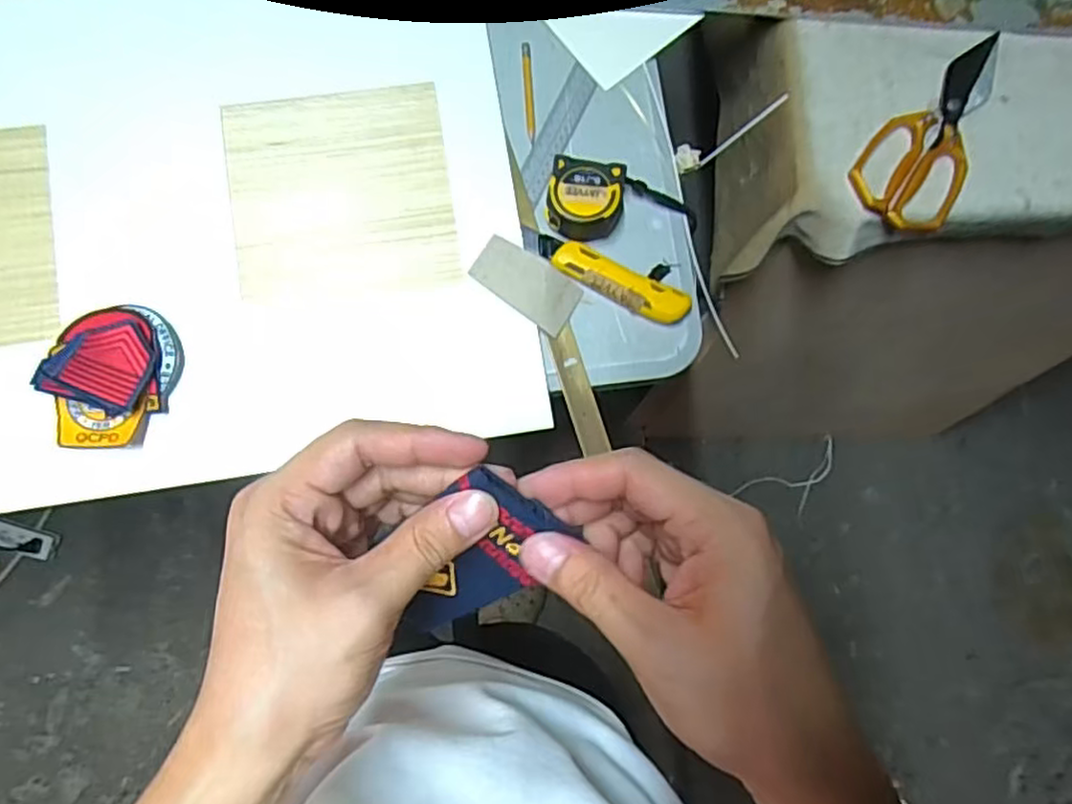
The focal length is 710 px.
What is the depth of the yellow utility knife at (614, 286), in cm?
63.7
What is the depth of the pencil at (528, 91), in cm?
67.1
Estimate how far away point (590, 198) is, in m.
0.609
